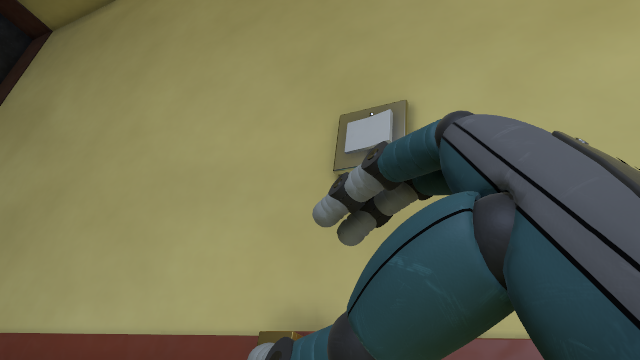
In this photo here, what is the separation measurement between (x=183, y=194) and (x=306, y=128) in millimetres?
200

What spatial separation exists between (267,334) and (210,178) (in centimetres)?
30.1

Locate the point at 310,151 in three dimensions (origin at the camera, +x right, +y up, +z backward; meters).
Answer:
(-0.012, 0.035, -0.521)

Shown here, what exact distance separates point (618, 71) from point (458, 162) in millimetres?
398

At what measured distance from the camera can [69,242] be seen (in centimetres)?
65.7

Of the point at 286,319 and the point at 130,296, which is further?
the point at 130,296

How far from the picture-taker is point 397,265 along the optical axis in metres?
0.08

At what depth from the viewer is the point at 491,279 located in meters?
0.07

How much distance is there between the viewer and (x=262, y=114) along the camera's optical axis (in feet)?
2.00

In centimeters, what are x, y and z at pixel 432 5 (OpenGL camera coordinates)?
(15.2, 23.5, -56.6)

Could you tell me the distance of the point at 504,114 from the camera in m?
0.42

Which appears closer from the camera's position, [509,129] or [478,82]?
[509,129]

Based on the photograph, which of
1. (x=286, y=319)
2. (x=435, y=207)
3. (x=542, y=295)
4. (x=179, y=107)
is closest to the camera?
(x=542, y=295)

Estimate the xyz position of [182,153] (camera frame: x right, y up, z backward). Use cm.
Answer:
(-21.2, 4.1, -64.7)

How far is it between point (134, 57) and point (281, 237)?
690mm

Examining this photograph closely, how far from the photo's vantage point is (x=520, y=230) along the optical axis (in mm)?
68

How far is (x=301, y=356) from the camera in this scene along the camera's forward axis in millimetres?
101

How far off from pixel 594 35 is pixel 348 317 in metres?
0.47

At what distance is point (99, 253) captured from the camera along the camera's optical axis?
1.987 ft

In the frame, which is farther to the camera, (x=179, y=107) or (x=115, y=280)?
(x=179, y=107)

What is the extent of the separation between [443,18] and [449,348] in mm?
538

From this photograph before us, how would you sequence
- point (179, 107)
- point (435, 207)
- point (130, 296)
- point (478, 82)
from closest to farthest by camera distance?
point (435, 207) < point (478, 82) < point (130, 296) < point (179, 107)

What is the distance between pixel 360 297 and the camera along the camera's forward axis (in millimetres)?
86
